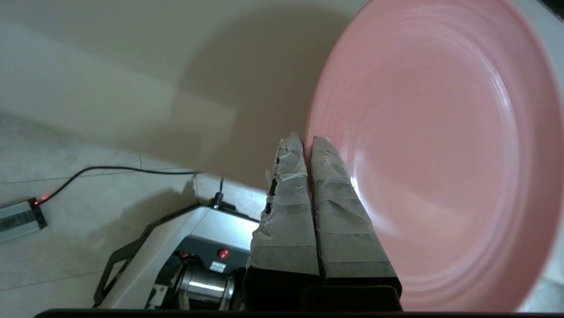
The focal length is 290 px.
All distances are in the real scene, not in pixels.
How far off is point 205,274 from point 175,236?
165 mm

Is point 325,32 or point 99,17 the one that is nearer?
point 99,17

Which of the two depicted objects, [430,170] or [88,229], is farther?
[88,229]

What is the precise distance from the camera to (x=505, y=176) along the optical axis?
201mm

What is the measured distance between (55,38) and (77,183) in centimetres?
96.8

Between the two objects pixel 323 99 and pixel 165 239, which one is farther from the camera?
pixel 165 239

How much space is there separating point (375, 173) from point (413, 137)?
3.5 centimetres

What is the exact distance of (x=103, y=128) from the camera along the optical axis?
0.17 m

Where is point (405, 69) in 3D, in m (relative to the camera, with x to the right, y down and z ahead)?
(0.074, -0.057, 0.174)

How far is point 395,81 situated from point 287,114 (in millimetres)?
78

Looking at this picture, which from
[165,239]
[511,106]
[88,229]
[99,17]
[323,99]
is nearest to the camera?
[323,99]

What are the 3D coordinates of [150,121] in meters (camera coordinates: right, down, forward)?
(-0.084, -0.026, 0.181)

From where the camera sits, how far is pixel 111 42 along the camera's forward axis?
17.1 cm

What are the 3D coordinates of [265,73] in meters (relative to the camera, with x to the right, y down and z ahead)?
(-0.013, -0.064, 0.206)

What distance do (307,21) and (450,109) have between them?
0.390 feet

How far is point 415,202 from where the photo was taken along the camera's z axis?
184mm

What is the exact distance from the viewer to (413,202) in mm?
184

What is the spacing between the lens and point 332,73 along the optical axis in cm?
14.6

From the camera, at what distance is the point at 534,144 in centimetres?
19.6

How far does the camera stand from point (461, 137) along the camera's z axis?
0.19 metres

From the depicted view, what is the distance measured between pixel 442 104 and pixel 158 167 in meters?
0.99

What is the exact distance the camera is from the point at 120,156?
3.193 feet

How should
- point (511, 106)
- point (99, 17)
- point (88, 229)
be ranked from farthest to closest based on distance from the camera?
point (88, 229) → point (511, 106) → point (99, 17)
